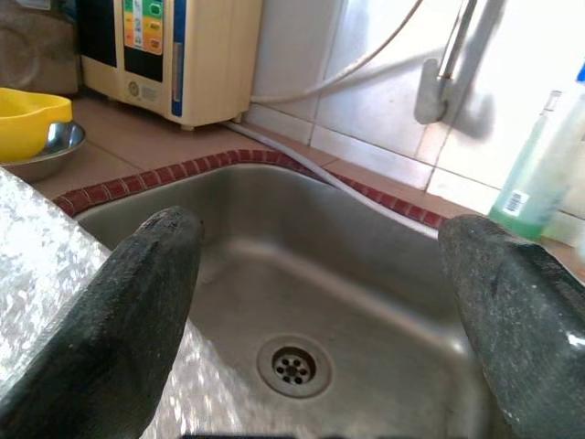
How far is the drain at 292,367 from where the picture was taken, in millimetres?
414 mm

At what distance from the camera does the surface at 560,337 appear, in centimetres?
5.9 cm

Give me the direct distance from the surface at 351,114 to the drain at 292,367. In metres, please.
0.346 m

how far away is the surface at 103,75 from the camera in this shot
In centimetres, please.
51.3 cm

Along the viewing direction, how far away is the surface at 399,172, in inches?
20.1 in

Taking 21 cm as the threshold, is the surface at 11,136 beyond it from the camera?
yes

